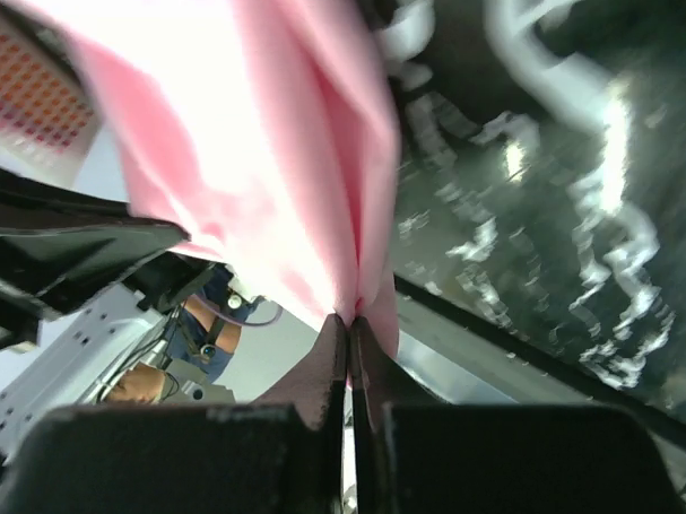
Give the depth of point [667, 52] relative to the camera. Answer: 6.9 cm
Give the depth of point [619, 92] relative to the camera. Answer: 8.0 cm
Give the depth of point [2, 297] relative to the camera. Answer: 22.0 cm
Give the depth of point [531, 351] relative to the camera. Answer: 26.1 cm
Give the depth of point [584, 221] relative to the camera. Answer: 11.8 cm
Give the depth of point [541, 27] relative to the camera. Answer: 7.9 cm
